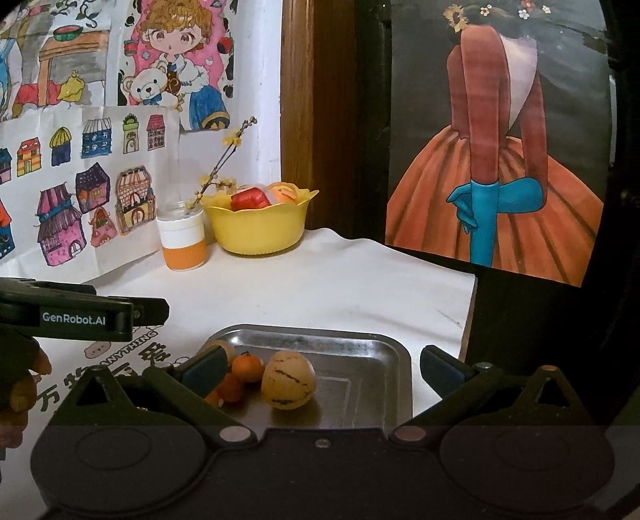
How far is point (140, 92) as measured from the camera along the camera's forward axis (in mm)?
345

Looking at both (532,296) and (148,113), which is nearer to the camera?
(148,113)

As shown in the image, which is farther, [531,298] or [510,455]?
[531,298]

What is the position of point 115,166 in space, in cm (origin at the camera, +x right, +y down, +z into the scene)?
(-31.3, -16.5, 34.8)

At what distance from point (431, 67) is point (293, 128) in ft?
1.245

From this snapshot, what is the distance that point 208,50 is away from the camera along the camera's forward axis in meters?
0.417

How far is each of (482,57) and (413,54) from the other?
17.5 centimetres

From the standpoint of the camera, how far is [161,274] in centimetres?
45.1

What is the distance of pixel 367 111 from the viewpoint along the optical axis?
2.231 feet

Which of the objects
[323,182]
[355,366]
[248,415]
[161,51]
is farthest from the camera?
[323,182]

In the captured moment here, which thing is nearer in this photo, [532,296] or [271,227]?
[271,227]

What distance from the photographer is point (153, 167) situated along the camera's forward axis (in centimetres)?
41.7

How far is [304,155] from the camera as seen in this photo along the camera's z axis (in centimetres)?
58.3

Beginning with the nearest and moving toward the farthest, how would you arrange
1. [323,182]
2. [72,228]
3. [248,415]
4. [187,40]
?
1. [248,415]
2. [72,228]
3. [187,40]
4. [323,182]

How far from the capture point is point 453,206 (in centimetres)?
68.5

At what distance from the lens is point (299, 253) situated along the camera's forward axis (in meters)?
0.529

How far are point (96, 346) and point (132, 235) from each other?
205mm

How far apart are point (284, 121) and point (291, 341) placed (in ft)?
1.578

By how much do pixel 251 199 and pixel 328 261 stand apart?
0.165 m

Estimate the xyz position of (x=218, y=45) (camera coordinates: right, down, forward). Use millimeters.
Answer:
(-206, -454, 430)

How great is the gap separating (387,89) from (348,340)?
649mm

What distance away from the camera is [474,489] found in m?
0.036

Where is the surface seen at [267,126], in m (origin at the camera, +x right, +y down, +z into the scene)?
(-0.123, -0.332, 0.597)
